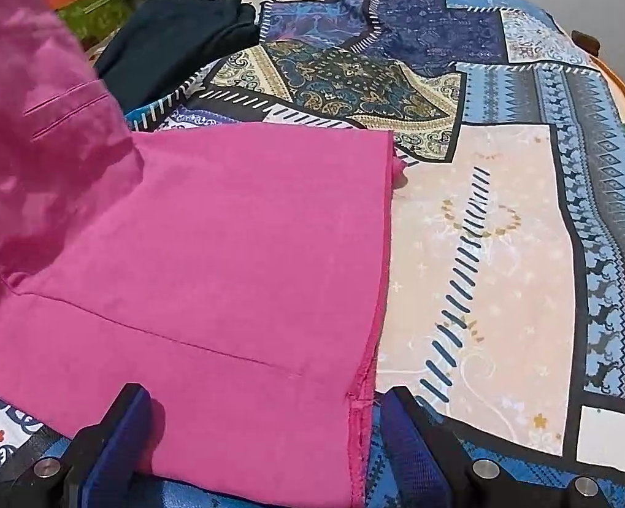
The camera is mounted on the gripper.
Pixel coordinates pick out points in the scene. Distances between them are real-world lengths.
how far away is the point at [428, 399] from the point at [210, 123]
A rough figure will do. 28cm
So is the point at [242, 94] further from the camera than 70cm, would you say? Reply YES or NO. NO
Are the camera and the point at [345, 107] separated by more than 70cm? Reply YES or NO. NO
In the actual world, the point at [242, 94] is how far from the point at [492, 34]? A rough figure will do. 36cm
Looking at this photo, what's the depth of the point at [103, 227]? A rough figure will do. 17cm
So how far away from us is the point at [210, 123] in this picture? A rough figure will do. 31cm
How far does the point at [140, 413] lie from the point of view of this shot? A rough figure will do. 9cm
